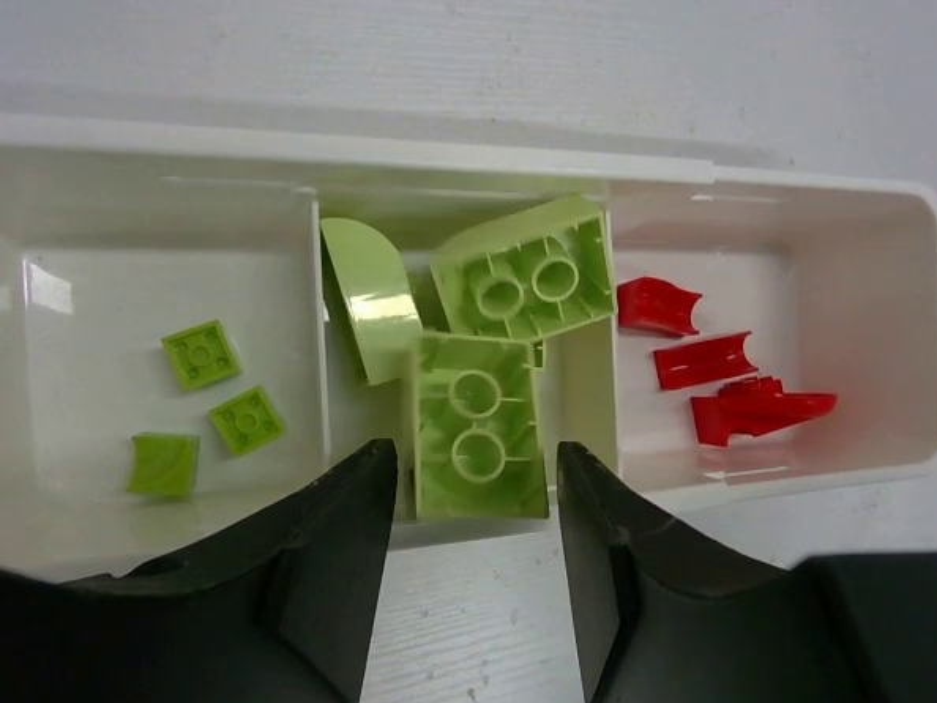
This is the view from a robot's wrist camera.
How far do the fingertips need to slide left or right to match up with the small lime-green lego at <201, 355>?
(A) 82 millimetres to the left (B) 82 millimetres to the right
A
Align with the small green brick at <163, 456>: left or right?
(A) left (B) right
A
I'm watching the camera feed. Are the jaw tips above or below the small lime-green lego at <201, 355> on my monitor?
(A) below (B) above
A
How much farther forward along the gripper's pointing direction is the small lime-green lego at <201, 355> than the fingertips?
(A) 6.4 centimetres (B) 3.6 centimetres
B
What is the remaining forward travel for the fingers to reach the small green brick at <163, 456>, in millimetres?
14 millimetres
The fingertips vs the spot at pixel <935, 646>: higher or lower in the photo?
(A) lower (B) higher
B
